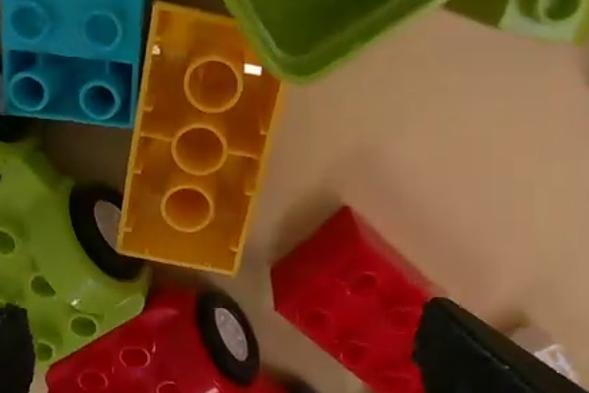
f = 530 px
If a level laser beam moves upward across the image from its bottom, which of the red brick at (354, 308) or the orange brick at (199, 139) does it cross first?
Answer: The red brick
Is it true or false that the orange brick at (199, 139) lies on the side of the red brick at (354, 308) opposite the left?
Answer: False
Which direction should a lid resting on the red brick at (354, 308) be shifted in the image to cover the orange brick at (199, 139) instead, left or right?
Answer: Left
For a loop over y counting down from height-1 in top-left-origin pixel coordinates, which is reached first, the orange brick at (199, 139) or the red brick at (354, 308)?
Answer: The red brick
